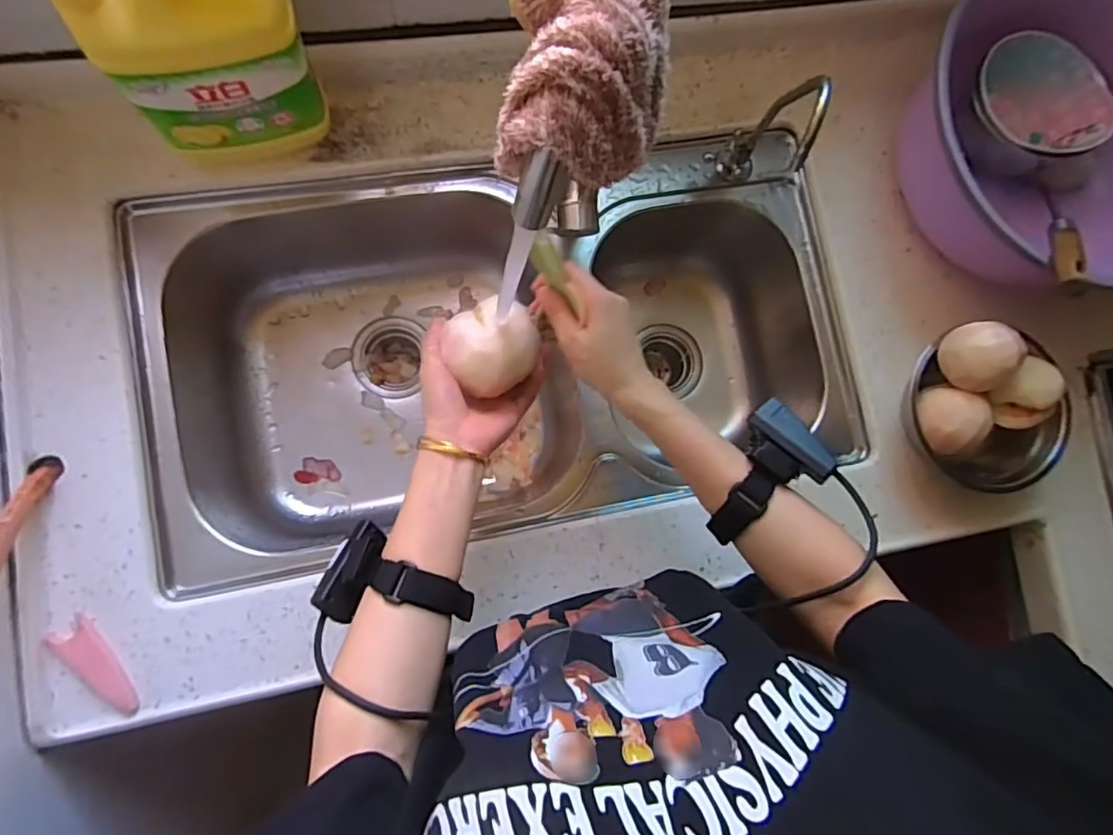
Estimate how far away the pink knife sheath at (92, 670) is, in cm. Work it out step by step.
Opposite edges: (52, 631), (134, 714)
Actual size ≈ 10.3 cm
Size in the image = √((134 - 52)² + (714 - 631)²) = 117 px
Focal length ≈ 590 px
Depth = focal length × actual size / size in the image = 590 × 10.3 / 117 = 51.9 cm
